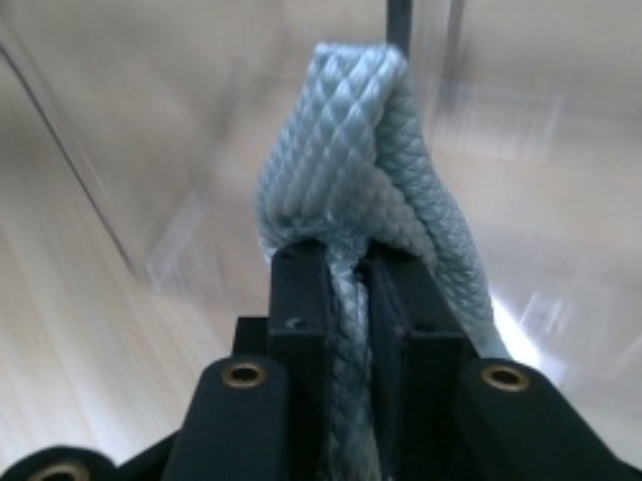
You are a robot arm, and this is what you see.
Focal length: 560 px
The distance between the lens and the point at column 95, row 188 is 7.8 in.
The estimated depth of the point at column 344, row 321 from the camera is 3.7 in.
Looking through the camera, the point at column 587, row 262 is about 6.6 in away.
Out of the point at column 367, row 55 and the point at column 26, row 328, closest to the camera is the point at column 367, row 55.
